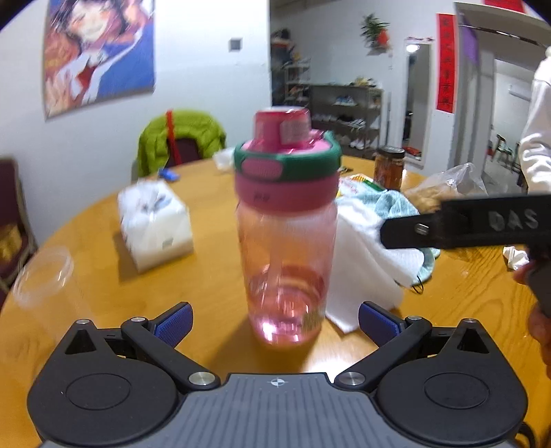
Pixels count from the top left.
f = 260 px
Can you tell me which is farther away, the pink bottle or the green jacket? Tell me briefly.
The green jacket sits farther back.
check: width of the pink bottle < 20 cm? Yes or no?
Yes.
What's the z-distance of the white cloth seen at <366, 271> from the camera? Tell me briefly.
24.3 cm, roughly.
